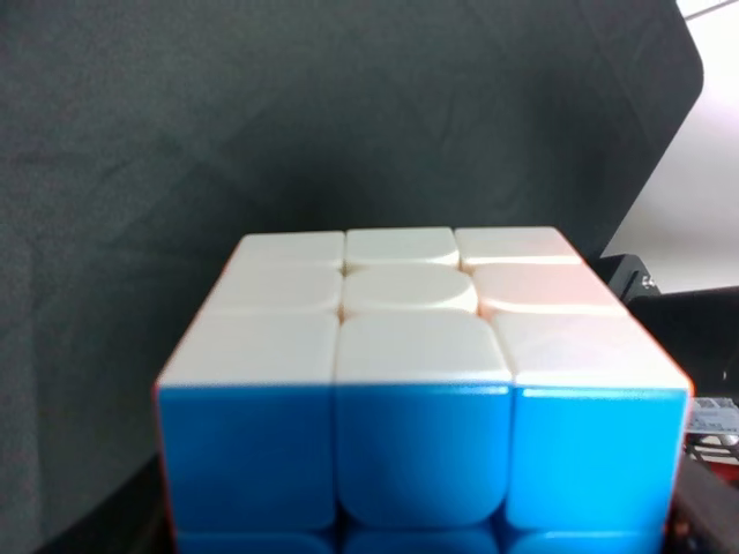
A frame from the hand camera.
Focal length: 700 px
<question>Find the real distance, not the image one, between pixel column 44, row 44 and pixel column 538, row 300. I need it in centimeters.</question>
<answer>28 cm</answer>
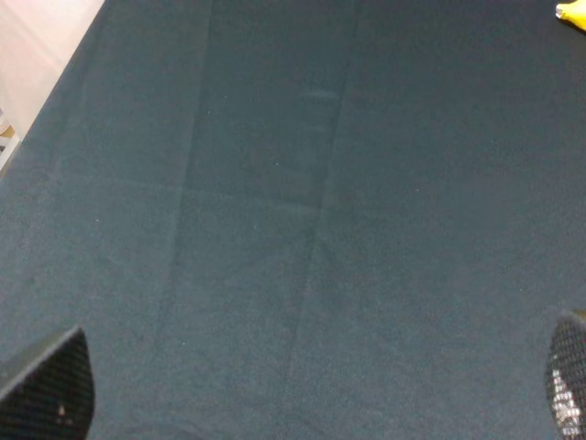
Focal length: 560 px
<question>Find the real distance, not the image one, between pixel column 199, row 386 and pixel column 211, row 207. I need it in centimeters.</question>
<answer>13 cm</answer>
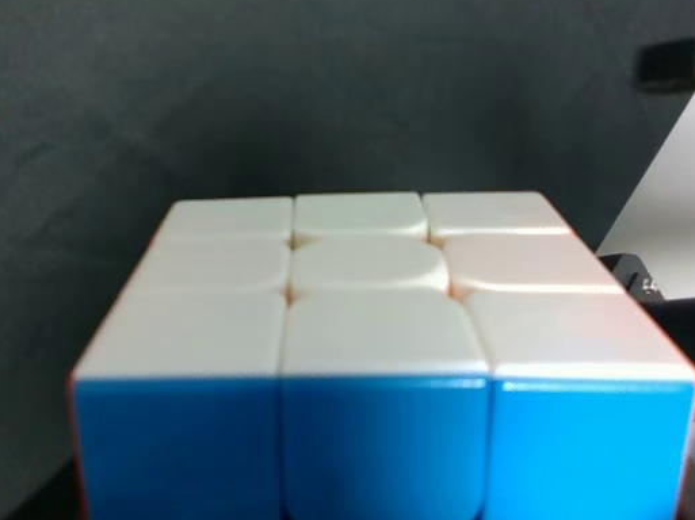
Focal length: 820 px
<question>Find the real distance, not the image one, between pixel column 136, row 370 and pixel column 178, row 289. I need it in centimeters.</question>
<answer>2 cm</answer>
